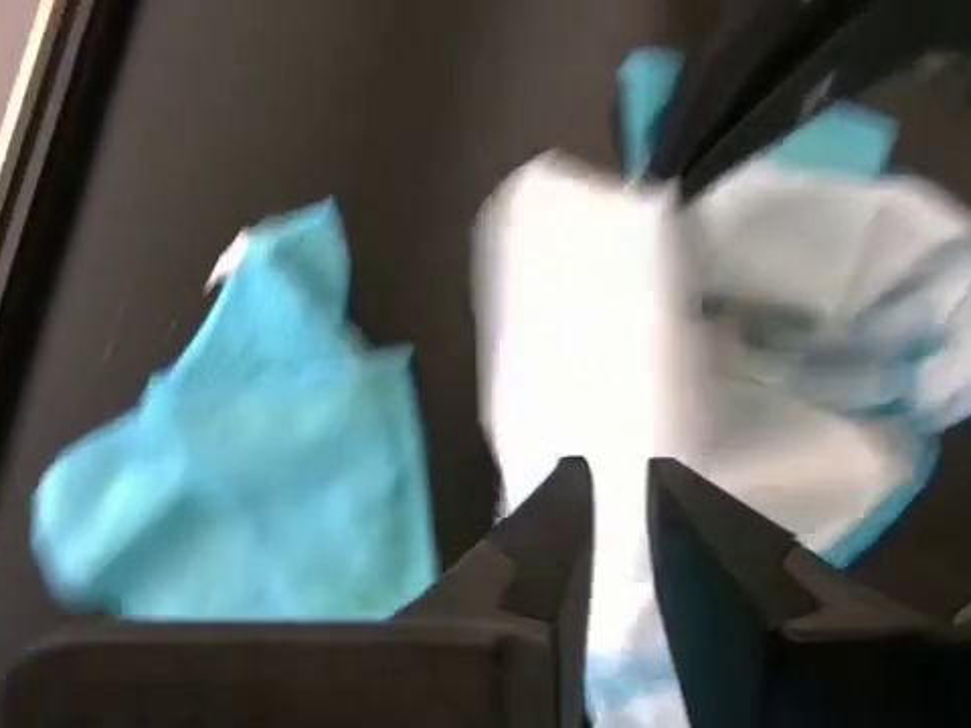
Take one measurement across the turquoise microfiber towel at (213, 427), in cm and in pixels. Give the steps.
True size ≈ 18.3 cm
Edge pixels: (71, 445), (414, 402)
Apparent size = sqrt((414 - 71)^2 + (445 - 402)^2) = 346 px
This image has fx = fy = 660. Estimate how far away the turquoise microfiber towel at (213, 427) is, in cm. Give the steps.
Distance = focal length * true size / apparent size = 660 * 18.3 / 346 = 34.9 cm
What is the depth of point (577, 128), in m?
0.377
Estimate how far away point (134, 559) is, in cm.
32.3
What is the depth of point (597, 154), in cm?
37.6
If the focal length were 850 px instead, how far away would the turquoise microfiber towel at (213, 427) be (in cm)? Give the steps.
Distance = focal length * true size / apparent size = 850 * 18.3 / 346 = 45.0 cm
